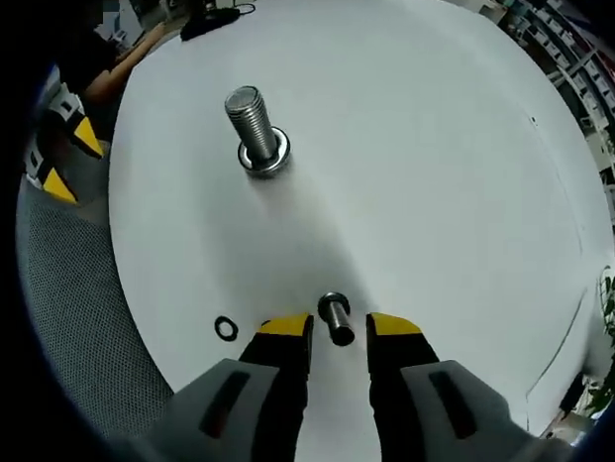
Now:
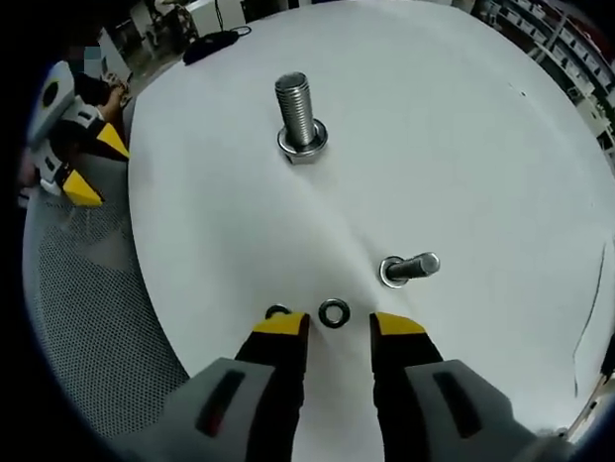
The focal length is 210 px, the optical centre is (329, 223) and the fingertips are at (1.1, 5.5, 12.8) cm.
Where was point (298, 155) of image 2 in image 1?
[255, 171]
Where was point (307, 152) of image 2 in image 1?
[264, 168]
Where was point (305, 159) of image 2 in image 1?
[263, 174]
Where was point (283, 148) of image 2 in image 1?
[242, 162]
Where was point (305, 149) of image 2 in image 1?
[263, 165]
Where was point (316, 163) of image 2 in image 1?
[276, 177]
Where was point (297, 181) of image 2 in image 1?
[254, 197]
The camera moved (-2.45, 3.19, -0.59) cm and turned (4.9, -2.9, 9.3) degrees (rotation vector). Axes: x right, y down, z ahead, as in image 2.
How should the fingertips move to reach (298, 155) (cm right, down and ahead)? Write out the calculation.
In image 1: (255, 171)
Lens distortion: small
Without the rotation = (255, 171) rotated by (-4.9, 2.9, -9.3) degrees = (262, 202)
Parallax in y = 202 − 155 = 47 px
Pixels from centre = 202 − 223 = -21 px
Depth = (focal length × move down − pixels from centre × move ahead) / parallax = (210 × 3.19 − (-21) × (-0.59)) / 47 = (669.9 − 12.39) / 47 = 657.51 / 47 = 14.0 cm
Right of the camera ≈ -2.2 cm
Down from the camera ≈ -4.8 cm
Offset = (right, down, depth) − fingertips = (-2.2, -4.8, 14.0) − (1.1, 5.5, 12.8) = (-3.3, -10.3, 1.2) cm
Would closing now pinch that exact spot? no
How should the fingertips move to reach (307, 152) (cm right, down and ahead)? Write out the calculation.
In image 1: (264, 168)
Lens distortion: small
Without the rotation = (264, 168) rotated by (-4.9, 2.9, -9.3) degrees = (270, 197)
Parallax in y = 197 − 152 = 45 px
Pixels from centre = 197 − 223 = -26 px
Depth = (focal length × move down − pixels from centre × move ahead) / parallax = (210 × 3.19 − (-26) × (-0.59)) / 45 = (669.9 − 15.34) / 45 = 654.56 / 45 = 14.5 cm
Right of the camera ≈ -1.6 cm
Down from the camera ≈ -5.2 cm
Offset = (right, down, depth) − fingertips = (-1.6, -5.2, 14.5) − (1.1, 5.5, 12.8) = (-2.7, -10.7, 1.7) cm
Would closing now pinch that exact spot? no
